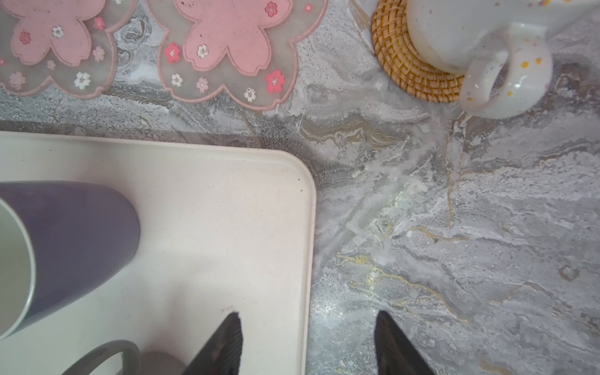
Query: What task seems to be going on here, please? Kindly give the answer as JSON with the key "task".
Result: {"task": "moving cups between a tray and coasters"}
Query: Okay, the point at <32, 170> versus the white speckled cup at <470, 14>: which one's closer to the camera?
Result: the white speckled cup at <470, 14>
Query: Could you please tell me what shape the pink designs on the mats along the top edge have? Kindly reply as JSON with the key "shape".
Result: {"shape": "flower"}
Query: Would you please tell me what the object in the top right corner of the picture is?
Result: It is a white speckled cup with a handle.
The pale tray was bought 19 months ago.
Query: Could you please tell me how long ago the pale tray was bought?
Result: The pale tray was bought 19 months ago.
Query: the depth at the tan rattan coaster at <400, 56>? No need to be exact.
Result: 193 mm
